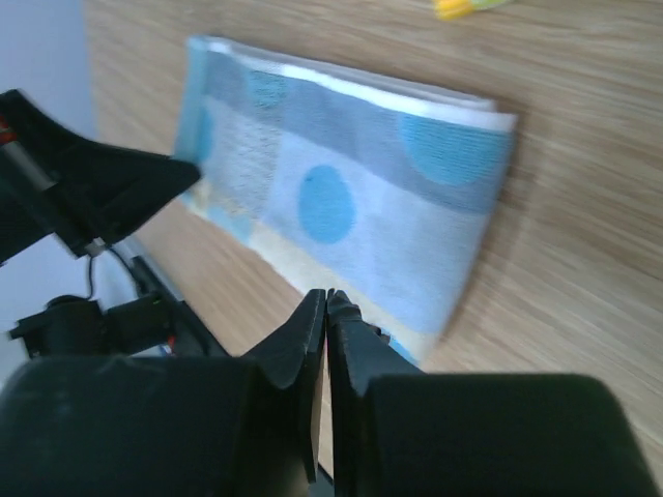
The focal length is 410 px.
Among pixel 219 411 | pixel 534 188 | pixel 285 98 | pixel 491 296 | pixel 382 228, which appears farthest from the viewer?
pixel 285 98

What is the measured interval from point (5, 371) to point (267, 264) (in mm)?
286

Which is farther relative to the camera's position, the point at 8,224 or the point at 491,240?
the point at 8,224

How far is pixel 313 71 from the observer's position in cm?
21.7

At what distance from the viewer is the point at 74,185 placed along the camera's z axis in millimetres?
237

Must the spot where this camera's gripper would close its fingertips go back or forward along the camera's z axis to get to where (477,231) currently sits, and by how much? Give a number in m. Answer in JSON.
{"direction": "forward", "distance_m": 0.027}

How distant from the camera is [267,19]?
24.9 cm

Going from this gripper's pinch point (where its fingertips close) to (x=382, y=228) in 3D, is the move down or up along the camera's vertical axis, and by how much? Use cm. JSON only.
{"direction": "up", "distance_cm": 2.8}

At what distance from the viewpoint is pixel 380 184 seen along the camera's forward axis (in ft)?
0.662

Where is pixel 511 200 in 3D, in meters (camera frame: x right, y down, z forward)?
(0.074, -0.020, 0.169)

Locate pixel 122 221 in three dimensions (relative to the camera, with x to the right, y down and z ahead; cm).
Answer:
(-14.1, -1.8, 27.0)

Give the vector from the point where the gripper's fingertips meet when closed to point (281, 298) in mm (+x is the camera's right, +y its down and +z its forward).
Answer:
(-38, 22, 170)

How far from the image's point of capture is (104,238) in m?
0.254

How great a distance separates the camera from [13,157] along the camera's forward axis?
0.210 meters

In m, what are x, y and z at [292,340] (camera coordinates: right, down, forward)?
(-0.009, 0.021, 0.093)

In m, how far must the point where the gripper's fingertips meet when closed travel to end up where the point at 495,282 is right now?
0.083

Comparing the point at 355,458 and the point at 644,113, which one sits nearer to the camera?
the point at 355,458

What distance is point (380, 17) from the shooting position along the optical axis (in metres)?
0.192

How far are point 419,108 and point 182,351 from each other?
419 millimetres

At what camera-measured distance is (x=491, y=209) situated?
0.565 feet

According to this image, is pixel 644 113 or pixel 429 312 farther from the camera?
pixel 429 312

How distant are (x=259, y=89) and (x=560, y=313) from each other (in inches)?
8.07

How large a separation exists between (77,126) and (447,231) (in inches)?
25.16

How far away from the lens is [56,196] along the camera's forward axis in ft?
0.755

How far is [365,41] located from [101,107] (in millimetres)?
457

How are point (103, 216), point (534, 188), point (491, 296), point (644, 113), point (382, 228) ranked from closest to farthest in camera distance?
point (644, 113) → point (534, 188) → point (491, 296) → point (382, 228) → point (103, 216)

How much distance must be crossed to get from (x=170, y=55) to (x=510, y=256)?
0.330 m
